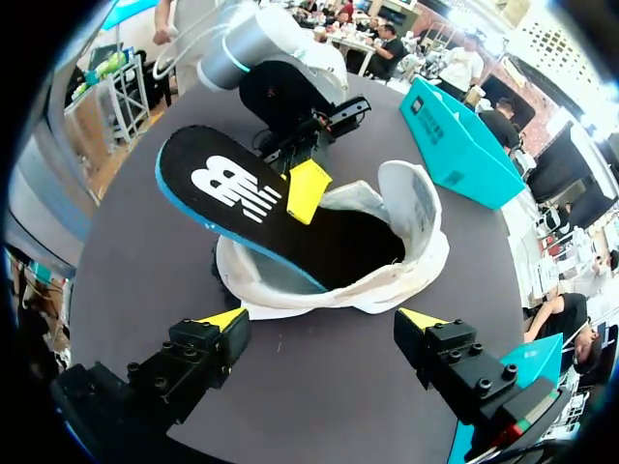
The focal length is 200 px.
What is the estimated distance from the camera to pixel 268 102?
157 millimetres

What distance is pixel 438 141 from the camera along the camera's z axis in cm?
37.6

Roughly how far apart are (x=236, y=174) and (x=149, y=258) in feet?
0.667

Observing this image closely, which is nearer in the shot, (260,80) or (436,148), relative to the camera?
(260,80)

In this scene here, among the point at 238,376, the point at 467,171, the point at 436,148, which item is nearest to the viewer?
the point at 238,376

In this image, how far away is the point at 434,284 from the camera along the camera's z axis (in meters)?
0.281

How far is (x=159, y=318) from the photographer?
0.535 ft

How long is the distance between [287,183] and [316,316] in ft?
0.504

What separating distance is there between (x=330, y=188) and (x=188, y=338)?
278mm

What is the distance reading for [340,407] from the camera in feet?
0.575

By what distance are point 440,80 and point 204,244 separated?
8.636 feet

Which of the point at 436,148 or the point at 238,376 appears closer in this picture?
the point at 238,376

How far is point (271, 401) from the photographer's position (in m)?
0.162

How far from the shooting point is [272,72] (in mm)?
129

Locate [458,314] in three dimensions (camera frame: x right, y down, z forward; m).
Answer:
(0.227, 0.129, 0.270)

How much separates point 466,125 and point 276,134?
2.525 feet

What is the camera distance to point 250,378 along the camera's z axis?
0.169 metres

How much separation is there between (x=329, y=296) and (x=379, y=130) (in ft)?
1.454

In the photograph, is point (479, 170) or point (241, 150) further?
point (479, 170)

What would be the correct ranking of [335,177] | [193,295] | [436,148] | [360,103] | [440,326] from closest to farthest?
[440,326], [360,103], [193,295], [335,177], [436,148]

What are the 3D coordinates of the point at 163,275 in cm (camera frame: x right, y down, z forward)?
(-19.1, 4.5, 18.6)

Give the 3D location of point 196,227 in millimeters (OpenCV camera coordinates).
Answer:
(-161, -13, 223)

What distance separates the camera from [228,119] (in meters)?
0.323
